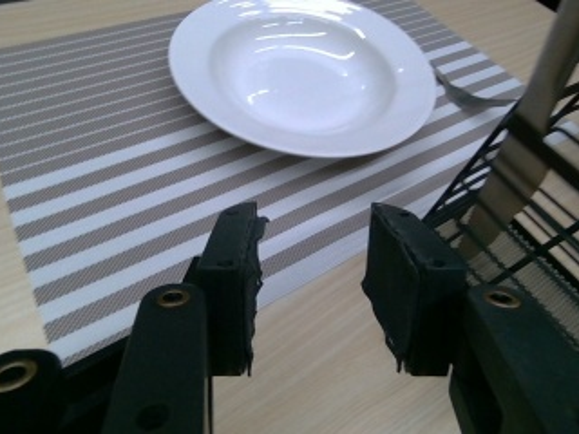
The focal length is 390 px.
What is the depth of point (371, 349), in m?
0.22
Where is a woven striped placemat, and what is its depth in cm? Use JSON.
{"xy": [123, 172], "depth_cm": 27.0}
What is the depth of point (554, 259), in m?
0.28
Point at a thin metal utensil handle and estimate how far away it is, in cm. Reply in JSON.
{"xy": [518, 174], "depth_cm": 15.5}
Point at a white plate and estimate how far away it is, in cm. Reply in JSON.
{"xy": [303, 73], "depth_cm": 34.3}
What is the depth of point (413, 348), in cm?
7.9
